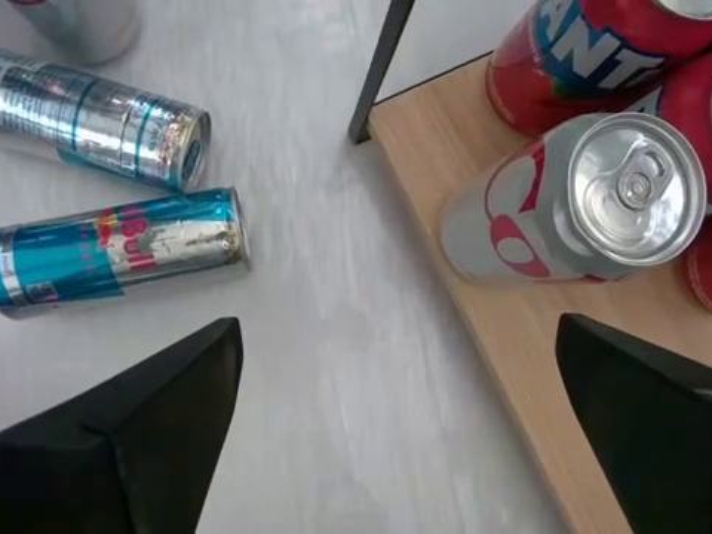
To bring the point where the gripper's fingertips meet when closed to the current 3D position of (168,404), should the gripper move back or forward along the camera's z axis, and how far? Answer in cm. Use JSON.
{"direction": "back", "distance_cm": 3.9}

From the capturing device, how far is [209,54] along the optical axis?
1.039 ft

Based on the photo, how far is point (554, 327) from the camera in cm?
28.9

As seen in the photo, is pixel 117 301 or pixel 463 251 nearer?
pixel 463 251

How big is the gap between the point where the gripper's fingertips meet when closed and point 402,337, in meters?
0.214

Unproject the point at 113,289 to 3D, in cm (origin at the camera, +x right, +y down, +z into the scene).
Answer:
(-13.1, 1.2, 25.6)

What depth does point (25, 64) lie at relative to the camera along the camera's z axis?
0.252 meters

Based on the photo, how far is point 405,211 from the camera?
327 mm

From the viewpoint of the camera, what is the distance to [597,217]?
0.164 meters

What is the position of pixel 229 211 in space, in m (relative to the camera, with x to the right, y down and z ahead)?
(-0.069, -0.030, 0.260)

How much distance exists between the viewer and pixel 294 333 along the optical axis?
1.021ft

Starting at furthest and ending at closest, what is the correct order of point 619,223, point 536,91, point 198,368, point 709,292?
point 709,292, point 536,91, point 619,223, point 198,368

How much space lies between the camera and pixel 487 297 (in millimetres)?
285

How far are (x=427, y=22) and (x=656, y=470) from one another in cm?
33.4

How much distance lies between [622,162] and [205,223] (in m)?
0.197

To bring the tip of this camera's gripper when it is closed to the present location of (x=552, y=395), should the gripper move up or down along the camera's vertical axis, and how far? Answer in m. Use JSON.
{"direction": "down", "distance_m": 0.058}

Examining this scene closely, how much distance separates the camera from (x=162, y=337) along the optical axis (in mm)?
299

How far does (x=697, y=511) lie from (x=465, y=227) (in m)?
0.176

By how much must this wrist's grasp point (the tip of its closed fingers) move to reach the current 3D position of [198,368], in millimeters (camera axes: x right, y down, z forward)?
(-36, -1, -29)

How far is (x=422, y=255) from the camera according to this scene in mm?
327

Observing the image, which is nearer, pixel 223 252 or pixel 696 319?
pixel 223 252

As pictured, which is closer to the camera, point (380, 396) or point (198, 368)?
point (198, 368)

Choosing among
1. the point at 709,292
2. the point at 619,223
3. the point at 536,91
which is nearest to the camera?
the point at 619,223

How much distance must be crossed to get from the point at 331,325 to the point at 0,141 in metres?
0.217

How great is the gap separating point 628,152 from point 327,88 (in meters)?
0.213

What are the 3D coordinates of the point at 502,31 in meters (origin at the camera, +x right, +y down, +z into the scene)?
(0.106, -0.171, 0.348)

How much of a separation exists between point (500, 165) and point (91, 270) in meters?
0.211
